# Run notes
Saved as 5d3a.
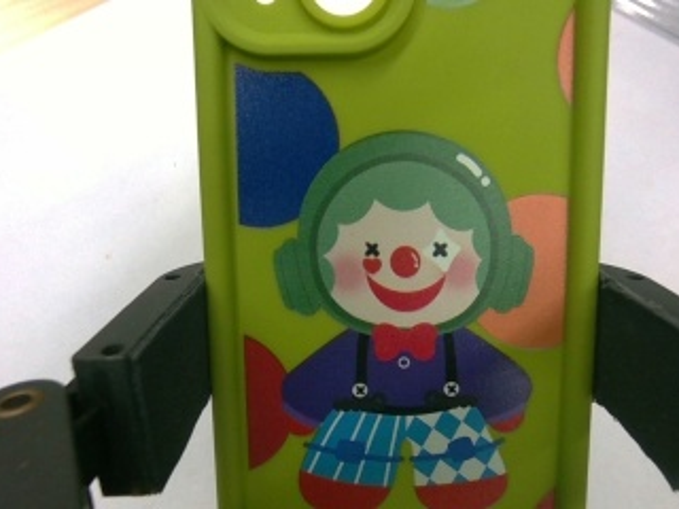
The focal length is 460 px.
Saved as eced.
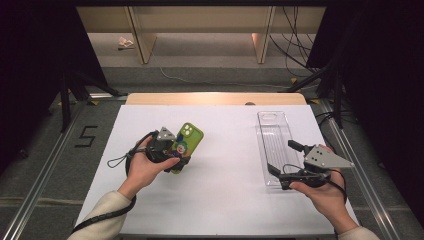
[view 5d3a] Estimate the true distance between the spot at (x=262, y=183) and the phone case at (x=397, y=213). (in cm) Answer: 2.4 cm.
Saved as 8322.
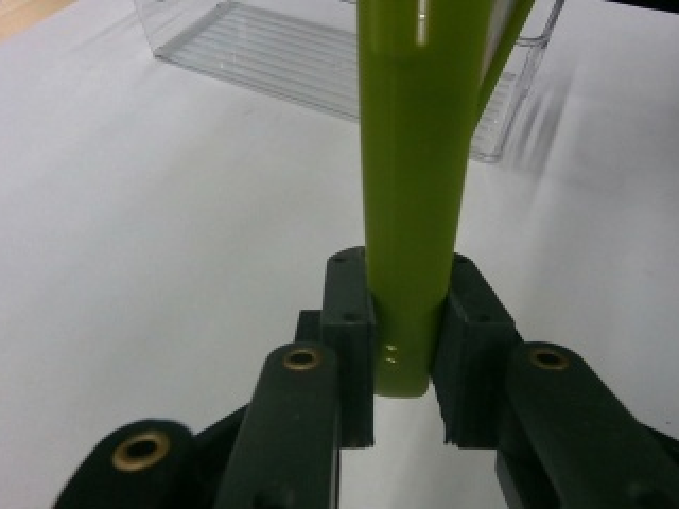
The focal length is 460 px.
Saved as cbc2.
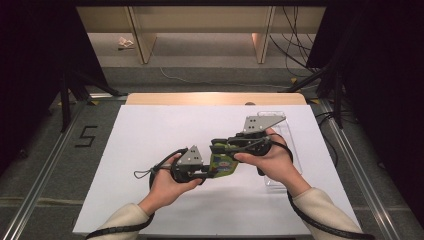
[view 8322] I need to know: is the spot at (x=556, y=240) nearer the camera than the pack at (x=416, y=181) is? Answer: Nope.
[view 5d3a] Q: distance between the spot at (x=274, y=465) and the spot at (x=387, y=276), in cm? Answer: 4.1 cm.
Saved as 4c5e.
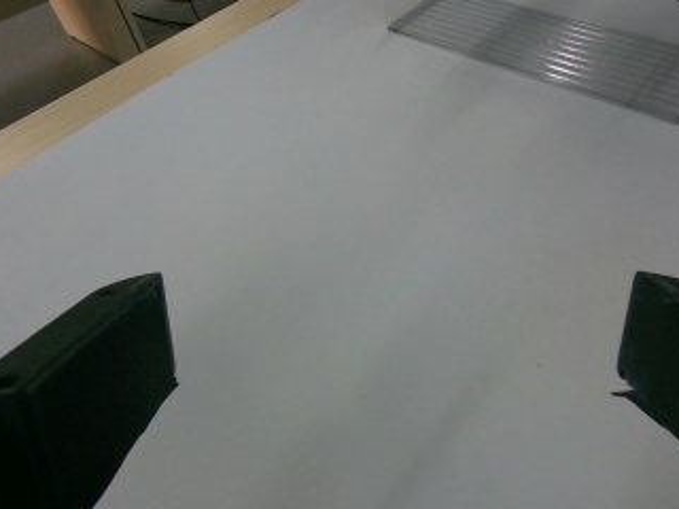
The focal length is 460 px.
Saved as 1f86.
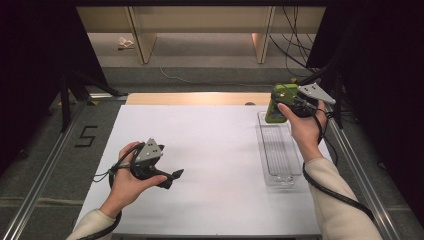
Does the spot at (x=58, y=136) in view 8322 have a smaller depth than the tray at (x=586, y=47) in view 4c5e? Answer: Yep.
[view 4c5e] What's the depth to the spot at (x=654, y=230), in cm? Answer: 25.0 cm.
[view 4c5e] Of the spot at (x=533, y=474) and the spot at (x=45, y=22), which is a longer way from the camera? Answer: The spot at (x=45, y=22).
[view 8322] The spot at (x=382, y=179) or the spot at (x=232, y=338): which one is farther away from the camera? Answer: The spot at (x=232, y=338).
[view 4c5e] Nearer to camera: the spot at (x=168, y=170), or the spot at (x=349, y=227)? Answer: The spot at (x=349, y=227).
